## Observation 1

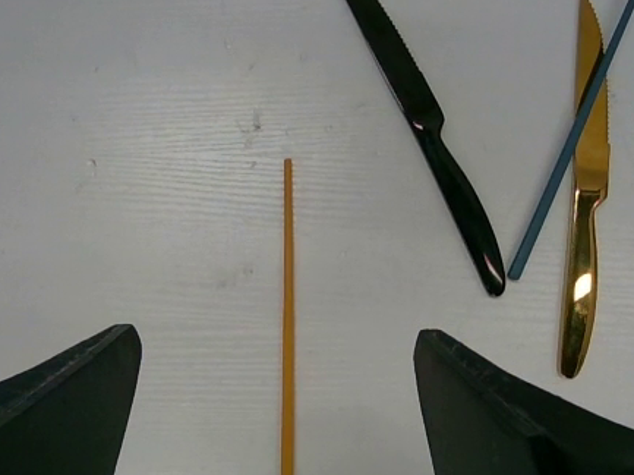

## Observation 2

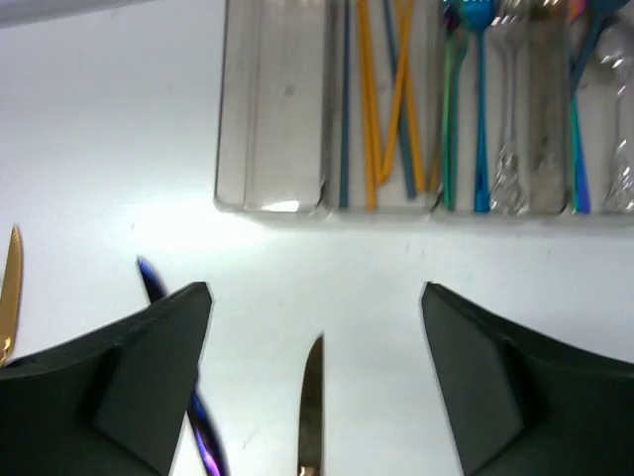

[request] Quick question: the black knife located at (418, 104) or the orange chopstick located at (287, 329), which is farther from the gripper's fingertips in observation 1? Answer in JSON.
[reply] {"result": "black knife"}
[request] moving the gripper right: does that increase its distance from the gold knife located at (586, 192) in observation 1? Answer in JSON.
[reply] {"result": false}
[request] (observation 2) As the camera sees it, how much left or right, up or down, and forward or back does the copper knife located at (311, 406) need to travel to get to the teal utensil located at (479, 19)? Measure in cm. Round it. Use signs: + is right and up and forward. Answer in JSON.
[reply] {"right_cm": 14, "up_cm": 31, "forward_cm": 0}
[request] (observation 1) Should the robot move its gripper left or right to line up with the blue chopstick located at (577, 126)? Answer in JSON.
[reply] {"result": "right"}
